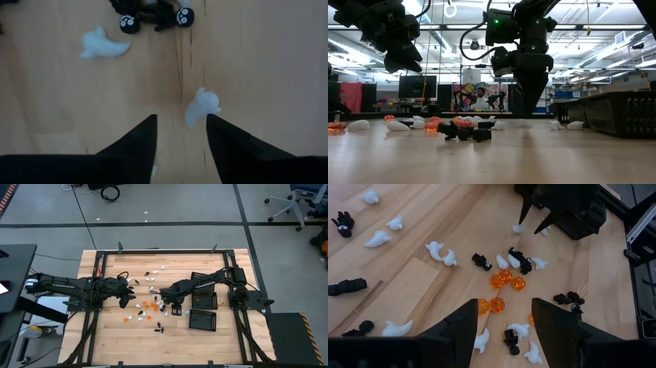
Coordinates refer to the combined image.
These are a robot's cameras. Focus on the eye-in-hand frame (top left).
how far in front of the tool tip is the white ghost at 201,106, along the approach
(Unit: cm)
1.6 centimeters
sideways + vertical offset from gripper axis to the white ghost at 201,106
(Unit: cm)
1.6 centimeters to the right, 0.3 centimeters up
